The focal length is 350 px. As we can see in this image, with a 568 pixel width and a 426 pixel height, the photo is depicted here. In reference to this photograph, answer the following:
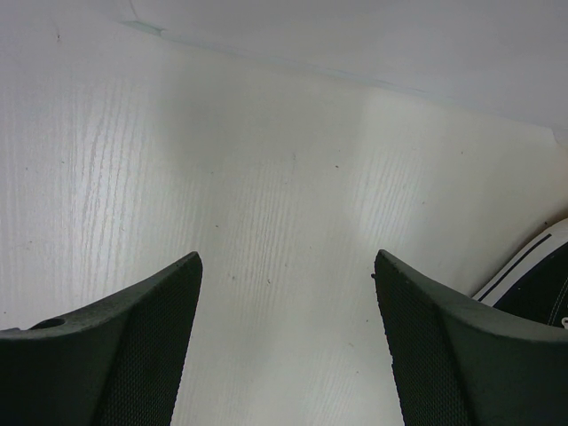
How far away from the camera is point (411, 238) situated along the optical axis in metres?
0.329

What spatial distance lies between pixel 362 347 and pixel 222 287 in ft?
0.545

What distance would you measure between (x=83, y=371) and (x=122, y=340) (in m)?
0.014

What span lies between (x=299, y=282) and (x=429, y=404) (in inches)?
8.61

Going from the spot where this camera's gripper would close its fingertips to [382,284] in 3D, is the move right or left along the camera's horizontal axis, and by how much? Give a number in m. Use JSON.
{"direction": "right", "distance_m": 0.038}

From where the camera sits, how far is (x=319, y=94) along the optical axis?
10.18 inches

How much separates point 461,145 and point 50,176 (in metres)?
0.326

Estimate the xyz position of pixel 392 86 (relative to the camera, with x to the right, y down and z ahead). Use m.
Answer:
(0.082, -0.101, 0.274)

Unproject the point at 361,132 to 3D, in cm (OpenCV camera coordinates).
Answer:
(5.8, -6.6, 27.9)

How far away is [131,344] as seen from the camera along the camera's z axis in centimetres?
8.5

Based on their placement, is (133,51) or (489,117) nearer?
(133,51)

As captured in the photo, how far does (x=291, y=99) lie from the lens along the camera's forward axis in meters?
0.253

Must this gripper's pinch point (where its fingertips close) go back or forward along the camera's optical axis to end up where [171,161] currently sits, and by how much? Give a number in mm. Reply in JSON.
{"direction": "forward", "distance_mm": 93}

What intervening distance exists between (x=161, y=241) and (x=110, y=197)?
0.047m

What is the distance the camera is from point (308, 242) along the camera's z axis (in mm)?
296

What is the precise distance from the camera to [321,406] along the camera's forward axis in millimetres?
365

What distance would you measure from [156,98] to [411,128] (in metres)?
0.200

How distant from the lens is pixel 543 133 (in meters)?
0.338

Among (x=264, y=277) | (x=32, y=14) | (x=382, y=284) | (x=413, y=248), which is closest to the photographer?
(x=382, y=284)

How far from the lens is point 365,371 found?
0.368m

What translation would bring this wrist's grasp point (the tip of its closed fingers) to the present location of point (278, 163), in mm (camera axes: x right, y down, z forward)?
(-6, -57, 117)

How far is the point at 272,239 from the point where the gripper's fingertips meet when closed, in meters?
0.136

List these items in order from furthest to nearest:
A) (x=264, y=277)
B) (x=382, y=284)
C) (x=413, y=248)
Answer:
(x=413, y=248), (x=264, y=277), (x=382, y=284)

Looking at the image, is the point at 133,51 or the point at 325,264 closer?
the point at 133,51

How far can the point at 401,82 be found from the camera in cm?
27.5

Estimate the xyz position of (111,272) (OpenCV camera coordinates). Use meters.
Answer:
(-0.130, 0.042, 0.253)
